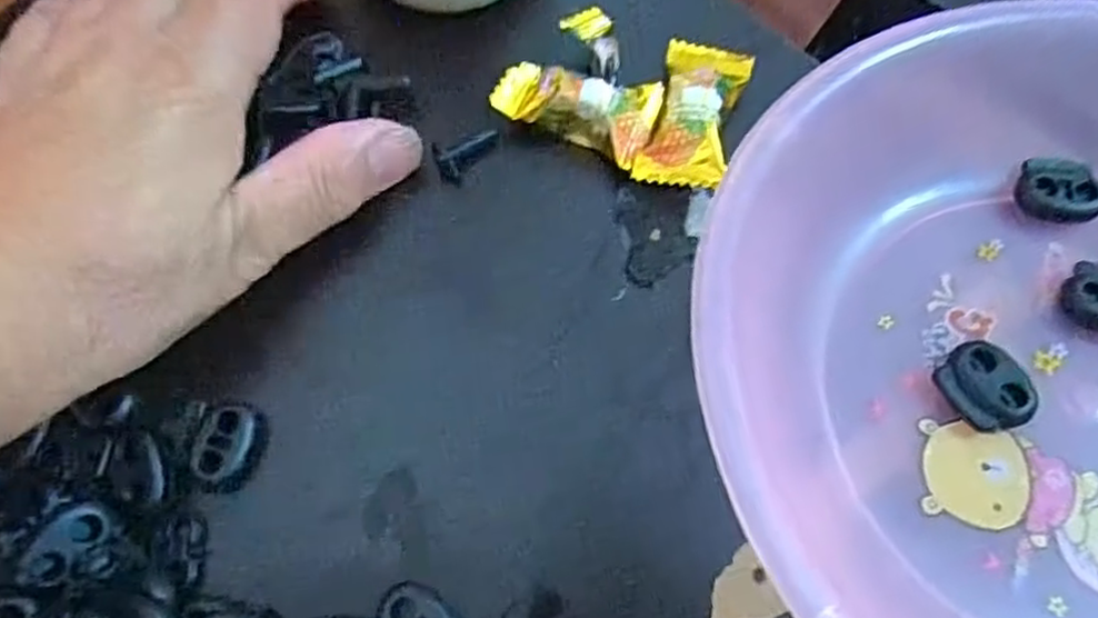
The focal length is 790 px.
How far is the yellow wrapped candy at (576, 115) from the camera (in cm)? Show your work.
Edge pixels: (505, 70), (651, 134)
True size ≈ 4.5 cm
Apparent size = sqrt((651 - 505)^2 + (134 - 70)^2) = 159 px
Distance from the camera = focal length * true size / apparent size = 790 * 4.5 / 159 = 22.4 cm
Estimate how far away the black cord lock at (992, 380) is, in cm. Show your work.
Edge pixels: (953, 348), (1028, 422)
True size ≈ 2.5 cm
Apparent size = sqrt((1028 - 953)^2 + (422 - 348)^2) = 105 px
Distance from the camera = focal length * true size / apparent size = 790 * 2.5 / 105 = 18.8 cm
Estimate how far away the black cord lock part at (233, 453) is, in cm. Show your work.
Edge pixels: (227, 402), (227, 493)
True size ≈ 2.2 cm
Apparent size = 493 - 402 = 91 px
Distance from the camera = focal length * true size / apparent size = 790 * 2.2 / 91 = 19.1 cm
